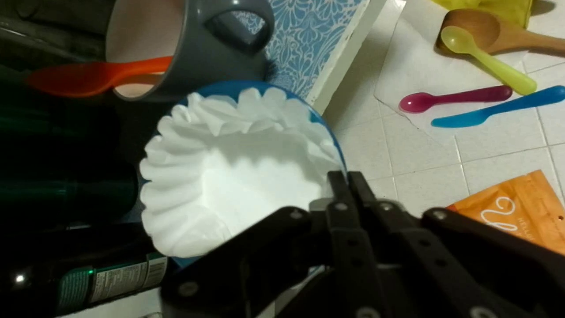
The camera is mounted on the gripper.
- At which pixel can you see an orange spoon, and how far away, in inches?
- (x=97, y=77), 9.0 in
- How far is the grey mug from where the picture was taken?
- 9.0 in
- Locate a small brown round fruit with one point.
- I don't see any small brown round fruit in this image.
